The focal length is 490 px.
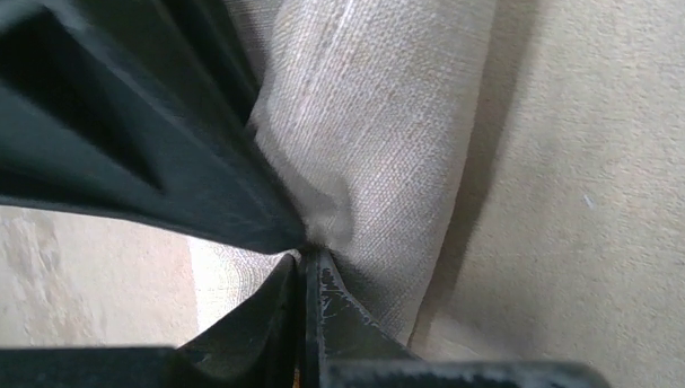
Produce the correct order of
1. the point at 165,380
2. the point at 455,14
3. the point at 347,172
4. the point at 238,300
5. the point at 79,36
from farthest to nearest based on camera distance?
the point at 238,300, the point at 347,172, the point at 455,14, the point at 79,36, the point at 165,380

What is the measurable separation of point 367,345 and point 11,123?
81mm

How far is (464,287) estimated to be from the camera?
13.5 cm

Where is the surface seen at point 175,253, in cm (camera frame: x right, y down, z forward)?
(-7.3, 2.6, 21.1)

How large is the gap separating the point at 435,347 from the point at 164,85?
0.353ft

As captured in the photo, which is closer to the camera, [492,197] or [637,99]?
[637,99]

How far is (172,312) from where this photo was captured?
0.738 ft

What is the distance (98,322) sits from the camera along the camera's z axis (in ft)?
0.890

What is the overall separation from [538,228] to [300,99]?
2.57 inches

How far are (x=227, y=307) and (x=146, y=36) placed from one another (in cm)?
9.6

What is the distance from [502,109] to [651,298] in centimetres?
5.4

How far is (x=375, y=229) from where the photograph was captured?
0.123 metres

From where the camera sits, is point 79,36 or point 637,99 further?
point 637,99

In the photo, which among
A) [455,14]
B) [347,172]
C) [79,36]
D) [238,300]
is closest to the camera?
[79,36]

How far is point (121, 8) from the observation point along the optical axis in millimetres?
77

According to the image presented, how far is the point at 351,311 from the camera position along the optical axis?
10.0 cm

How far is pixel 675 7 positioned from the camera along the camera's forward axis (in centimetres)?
9.3

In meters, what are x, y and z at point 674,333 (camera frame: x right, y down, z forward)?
(0.073, 0.031, 0.109)

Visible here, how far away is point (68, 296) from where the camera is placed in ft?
0.942

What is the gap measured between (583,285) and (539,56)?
55 mm

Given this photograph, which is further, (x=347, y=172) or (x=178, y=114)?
(x=347, y=172)

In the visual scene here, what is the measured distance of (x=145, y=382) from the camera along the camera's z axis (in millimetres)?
33

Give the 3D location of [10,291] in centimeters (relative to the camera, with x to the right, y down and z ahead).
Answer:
(-23.7, 6.9, 34.0)
